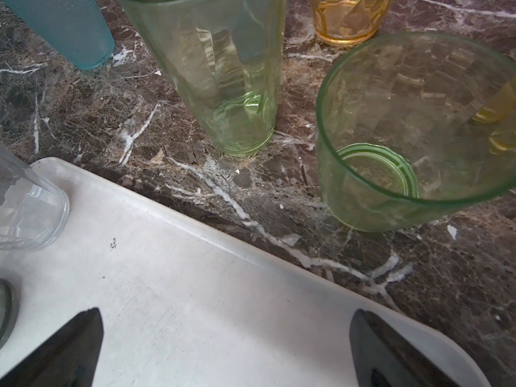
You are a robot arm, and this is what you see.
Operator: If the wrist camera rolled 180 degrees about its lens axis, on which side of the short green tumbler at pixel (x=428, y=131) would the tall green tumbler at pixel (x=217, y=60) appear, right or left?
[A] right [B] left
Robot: [A]
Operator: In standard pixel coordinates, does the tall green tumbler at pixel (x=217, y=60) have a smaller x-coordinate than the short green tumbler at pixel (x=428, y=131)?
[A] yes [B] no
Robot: [A]
